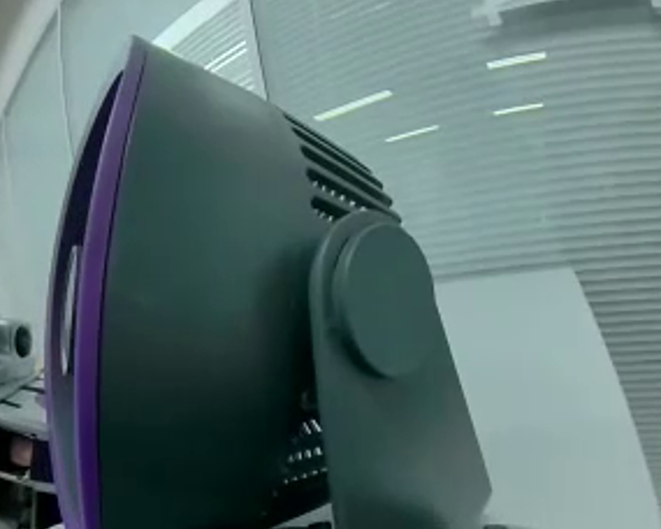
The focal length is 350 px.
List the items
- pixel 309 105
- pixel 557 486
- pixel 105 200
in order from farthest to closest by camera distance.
pixel 309 105 → pixel 557 486 → pixel 105 200

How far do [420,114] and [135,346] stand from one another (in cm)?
76.0

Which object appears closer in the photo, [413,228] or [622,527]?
[622,527]

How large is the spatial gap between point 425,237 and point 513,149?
25.1 centimetres

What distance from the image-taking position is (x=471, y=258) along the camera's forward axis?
2.275 ft

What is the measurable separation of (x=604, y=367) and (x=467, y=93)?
621 millimetres

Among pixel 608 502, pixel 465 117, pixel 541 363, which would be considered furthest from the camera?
pixel 465 117

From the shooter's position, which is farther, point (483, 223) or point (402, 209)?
point (402, 209)

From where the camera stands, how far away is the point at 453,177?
69.4 centimetres

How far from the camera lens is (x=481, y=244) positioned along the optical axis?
0.68m

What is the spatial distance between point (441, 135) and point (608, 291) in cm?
45.5

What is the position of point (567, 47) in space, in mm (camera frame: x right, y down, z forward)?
(408, -435, 544)

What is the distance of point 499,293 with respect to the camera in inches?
19.73

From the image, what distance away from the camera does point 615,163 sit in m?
0.53

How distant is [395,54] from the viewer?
72.2 centimetres

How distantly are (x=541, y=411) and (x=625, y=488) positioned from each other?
0.08 m

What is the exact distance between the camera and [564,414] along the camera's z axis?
16.3 cm

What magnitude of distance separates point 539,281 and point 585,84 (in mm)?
391

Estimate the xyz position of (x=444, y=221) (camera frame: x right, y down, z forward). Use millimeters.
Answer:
(232, -95, 716)

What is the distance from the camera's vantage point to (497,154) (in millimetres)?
642

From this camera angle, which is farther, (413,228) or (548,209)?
(413,228)

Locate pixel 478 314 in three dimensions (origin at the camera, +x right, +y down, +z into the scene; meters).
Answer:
(0.187, 0.059, 0.415)

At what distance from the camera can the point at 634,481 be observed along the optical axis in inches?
3.79
